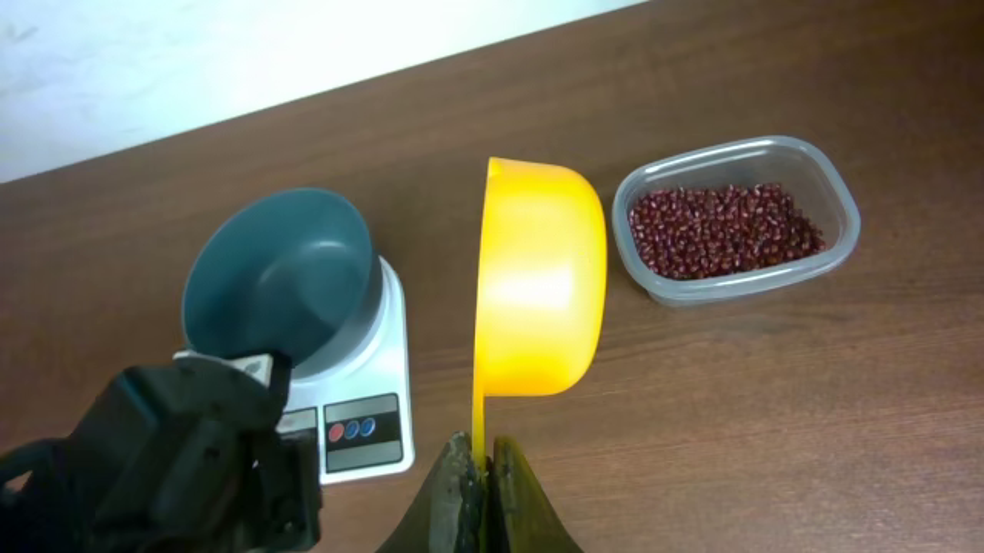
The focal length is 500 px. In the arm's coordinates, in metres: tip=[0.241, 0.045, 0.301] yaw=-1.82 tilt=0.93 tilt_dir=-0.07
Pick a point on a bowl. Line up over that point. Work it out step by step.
Bowl: pixel (784, 160)
Where the gripper would land: (588, 514)
Error right in the image ~ 0.176 m
Error up in the image ~ 0.247 m
Image right, in the arm's axes = (cos(yaw), sin(yaw)) = (cos(-1.82), sin(-1.82)) = (-0.247, -0.969)
Image up, in the arm's axes = (-sin(yaw), cos(yaw)) = (0.969, -0.247)
Move = error right * image right + error up * image up = 0.176 * (-0.247, -0.969) + 0.247 * (0.969, -0.247) = (0.196, -0.232) m
New position = tip + move = (0.241, 0.045) + (0.196, -0.232) = (0.437, -0.187) m
Distance to move = sqrt(0.196**2 + (-0.232)**2) = 0.304 m
Lined up before the move (within 0.02 m)? 0.304 >= 0.02, so no
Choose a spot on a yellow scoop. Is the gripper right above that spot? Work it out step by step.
Yellow scoop: pixel (541, 255)
Where the gripper would land: (588, 514)
Error right in the image ~ 0.013 m (measured in the arm's xy plane; from this camera angle, the point appears left of the landing spot)
Error up in the image ~ 0.037 m
Image right, in the arm's axes = (cos(yaw), sin(yaw)) = (cos(-1.82), sin(-1.82)) = (-0.247, -0.969)
Image up, in the arm's axes = (-sin(yaw), cos(yaw)) = (0.969, -0.247)
Move = error right * image right + error up * image up = 0.013 * (-0.247, -0.969) + 0.037 * (0.969, -0.247) = (0.033, -0.022) m
New position = tip + move = (0.241, 0.045) + (0.033, -0.022) = (0.274, 0.023) m
Distance to move = sqrt(0.033**2 + (-0.022)**2) = 0.040 m
Lined up (within 0.02 m)? 0.040 >= 0.02, so no
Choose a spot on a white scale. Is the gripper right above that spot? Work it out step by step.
White scale: pixel (346, 407)
Where the gripper would land: (588, 514)
Error right in the image ~ -0.194 m
Error up in the image ~ 0.081 m
Image right, in the arm's axes = (cos(yaw), sin(yaw)) = (cos(-1.82), sin(-1.82)) = (-0.247, -0.969)
Image up, in the arm's axes = (-sin(yaw), cos(yaw)) = (0.969, -0.247)
Move = error right * image right + error up * image up = -0.194 * (-0.247, -0.969) + 0.081 * (0.969, -0.247) = (0.126, 0.168) m
New position = tip + move = (0.241, 0.045) + (0.126, 0.168) = (0.367, 0.213) m
Distance to move = sqrt(0.126**2 + 0.168**2) = 0.210 m
Lined up (within 0.02 m)? 0.210 >= 0.02, so no
